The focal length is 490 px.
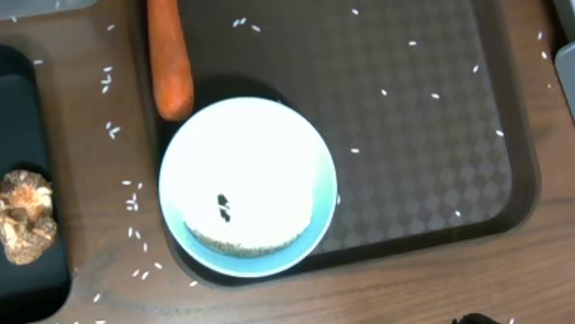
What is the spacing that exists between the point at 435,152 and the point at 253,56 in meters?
0.164

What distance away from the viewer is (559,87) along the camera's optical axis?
45.5cm

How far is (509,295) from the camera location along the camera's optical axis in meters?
0.417

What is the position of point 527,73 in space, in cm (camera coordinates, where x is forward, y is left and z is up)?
(44.8, -20.1, 7.5)

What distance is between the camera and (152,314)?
34.8 centimetres

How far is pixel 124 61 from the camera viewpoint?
0.364 m

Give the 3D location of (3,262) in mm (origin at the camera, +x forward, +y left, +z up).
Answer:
(324, 202, -72)

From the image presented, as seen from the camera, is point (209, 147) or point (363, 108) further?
point (363, 108)

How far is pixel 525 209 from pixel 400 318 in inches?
5.26

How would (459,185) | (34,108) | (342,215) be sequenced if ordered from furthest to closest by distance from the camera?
(459,185)
(342,215)
(34,108)

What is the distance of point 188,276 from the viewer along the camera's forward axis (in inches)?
14.07

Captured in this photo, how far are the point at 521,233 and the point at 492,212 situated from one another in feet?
0.101

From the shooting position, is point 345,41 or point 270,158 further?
point 345,41

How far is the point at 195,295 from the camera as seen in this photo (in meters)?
0.357

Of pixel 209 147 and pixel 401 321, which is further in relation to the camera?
pixel 401 321

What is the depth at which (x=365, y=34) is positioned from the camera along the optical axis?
412mm

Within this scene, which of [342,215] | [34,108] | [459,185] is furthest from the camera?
[459,185]

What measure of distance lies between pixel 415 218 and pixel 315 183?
10.0 centimetres

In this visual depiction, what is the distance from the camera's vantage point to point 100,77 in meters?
0.358

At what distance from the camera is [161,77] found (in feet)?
1.125

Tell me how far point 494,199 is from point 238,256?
0.216 m

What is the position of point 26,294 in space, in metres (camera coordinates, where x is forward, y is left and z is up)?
(0.325, 0.185, -0.094)

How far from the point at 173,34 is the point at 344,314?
24.6cm
